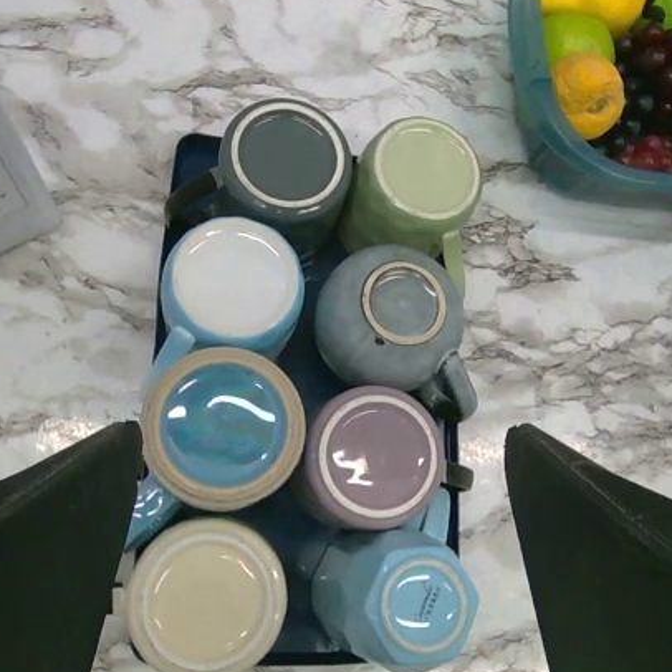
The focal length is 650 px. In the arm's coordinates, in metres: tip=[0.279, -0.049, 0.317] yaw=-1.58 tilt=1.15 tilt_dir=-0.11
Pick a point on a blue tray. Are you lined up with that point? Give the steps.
Blue tray: at (280, 518)
Where the gripper would land, going straight down: (254, 491)
Gap right in the picture ≈ 0.026 m
Gap up in the picture ≈ -0.011 m
Picture right, in the arm's axes = (cos(yaw), sin(yaw)) = (cos(-1.58), sin(-1.58)) = (-0.009, -1.000)
Picture up, in the arm's axes = (-sin(yaw), cos(yaw)) = (1.000, -0.009)
Move = gap right * picture right + gap up * picture up = 0.026 * (-0.009, -1.000) + (-0.011) * (1.000, -0.009) = (-0.011, -0.026) m
Goal = tip + move = (0.279, -0.049) + (-0.011, -0.026) = (0.268, -0.075) m
Length of the move = sqrt((-0.011)^2 + (-0.026)^2) = 0.028 m
Lined up (within 0.02 m)? 0.028 >= 0.02, so no
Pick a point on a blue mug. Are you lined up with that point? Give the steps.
Blue mug: at (232, 275)
Where the gripper would land, going straight down: (254, 491)
Gap right in the picture ≈ -0.016 m
Gap up in the picture ≈ 0.123 m
Picture right, in the arm's axes = (cos(yaw), sin(yaw)) = (cos(-1.58), sin(-1.58)) = (-0.009, -1.000)
Picture up, in the arm's axes = (-sin(yaw), cos(yaw)) = (1.000, -0.009)
Move = gap right * picture right + gap up * picture up = -0.016 * (-0.009, -1.000) + 0.123 * (1.000, -0.009) = (0.123, 0.015) m
Goal = tip + move = (0.279, -0.049) + (0.123, 0.015) = (0.402, -0.034) m
Length of the move = sqrt(0.123^2 + 0.015^2) = 0.124 m
Lined up (within 0.02 m)? 0.124 >= 0.02, so no
